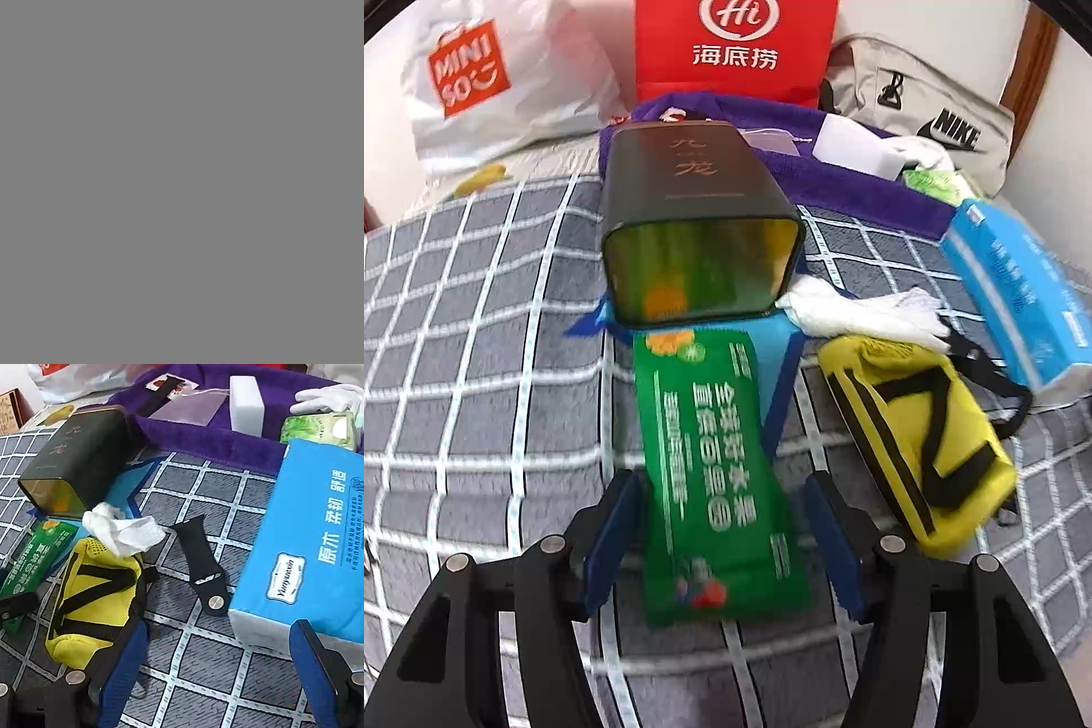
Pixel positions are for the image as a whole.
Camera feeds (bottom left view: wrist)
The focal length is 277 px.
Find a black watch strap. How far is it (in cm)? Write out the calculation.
Pixel: (203, 561)
Endpoints: (189, 573), (218, 562)
Span in the image = √((218 - 189)² + (573 - 562)²) = 31 px
Actual span ≈ 2.4 cm
Distance from the camera = focal length × actual span / span in the image = 277 × 2.4 / 31 = 21.4 cm
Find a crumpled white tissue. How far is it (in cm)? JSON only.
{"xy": [121, 527], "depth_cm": 21.2}
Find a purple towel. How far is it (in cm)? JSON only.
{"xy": [256, 445], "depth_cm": 23.9}
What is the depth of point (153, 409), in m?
0.340
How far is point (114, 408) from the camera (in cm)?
25.6
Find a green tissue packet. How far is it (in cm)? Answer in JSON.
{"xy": [318, 426], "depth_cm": 23.8}
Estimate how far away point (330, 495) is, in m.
0.166
